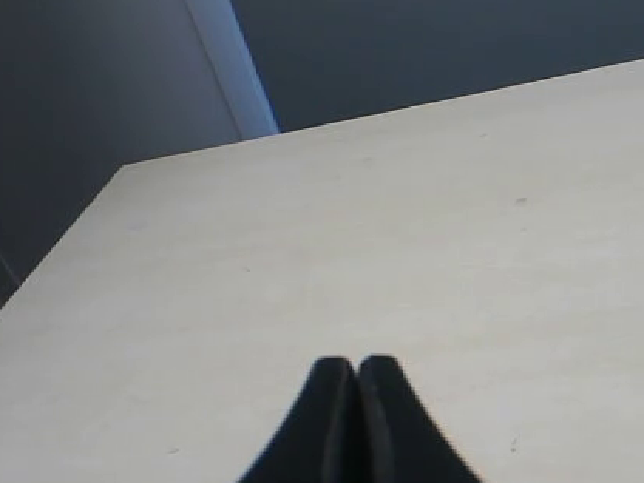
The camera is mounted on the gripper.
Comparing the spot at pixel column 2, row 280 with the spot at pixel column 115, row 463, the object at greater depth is the spot at pixel column 2, row 280.
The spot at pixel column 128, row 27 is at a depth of 39 inches.
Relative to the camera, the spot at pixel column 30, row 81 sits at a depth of 43 inches.
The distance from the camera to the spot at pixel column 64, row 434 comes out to 18 inches.
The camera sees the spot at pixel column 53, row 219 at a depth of 49 inches.
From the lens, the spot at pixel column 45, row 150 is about 45 inches away.
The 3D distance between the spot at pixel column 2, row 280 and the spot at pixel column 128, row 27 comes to 22 inches.
